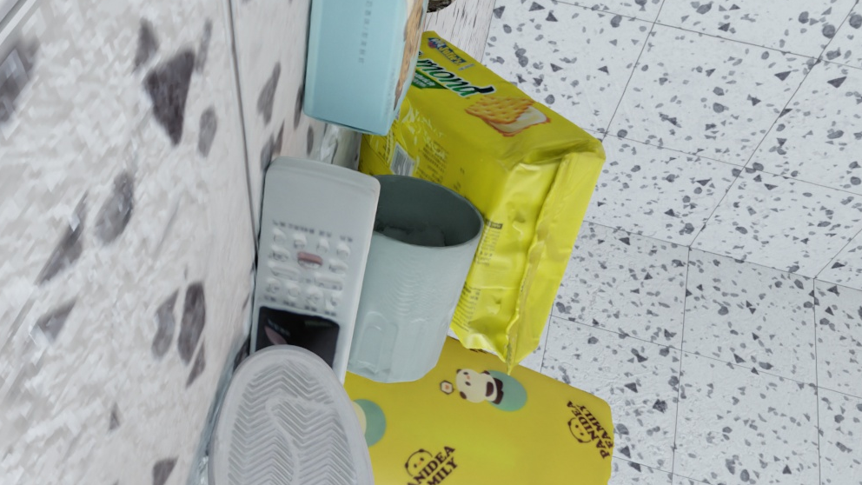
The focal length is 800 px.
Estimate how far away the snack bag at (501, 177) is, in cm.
56.6
